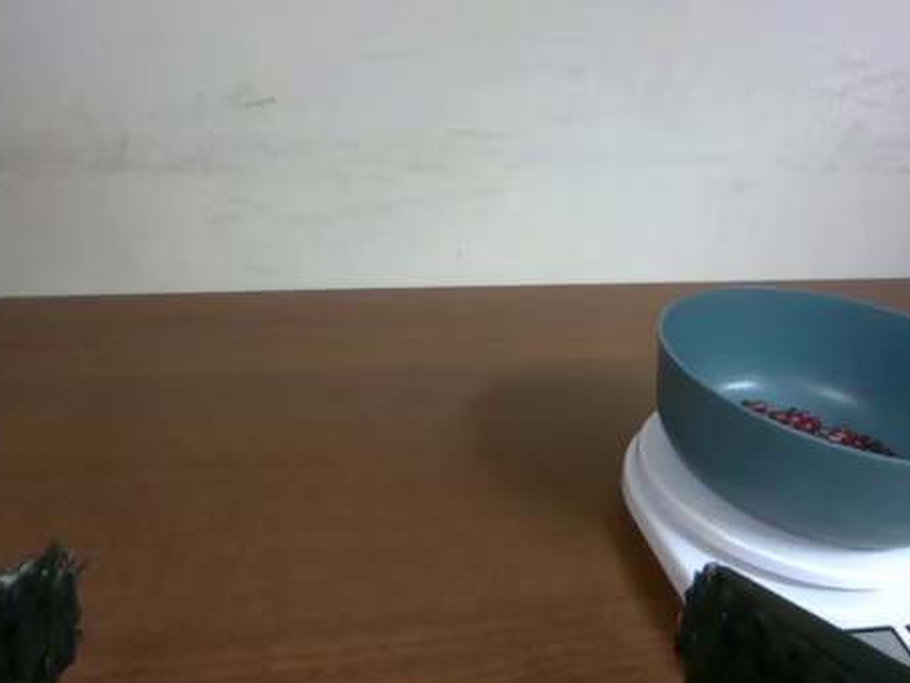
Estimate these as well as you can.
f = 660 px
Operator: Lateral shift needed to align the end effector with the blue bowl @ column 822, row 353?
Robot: My estimate is 25.1 cm right.
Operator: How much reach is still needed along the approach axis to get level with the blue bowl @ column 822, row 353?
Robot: Roughly 27.2 cm ahead of the tips.
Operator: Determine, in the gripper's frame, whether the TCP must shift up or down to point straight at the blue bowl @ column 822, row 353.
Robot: The gripper should go down.
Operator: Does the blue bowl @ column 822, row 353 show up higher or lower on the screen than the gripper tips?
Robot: In the picture, the blue bowl @ column 822, row 353 appears higher than the gripper tips.
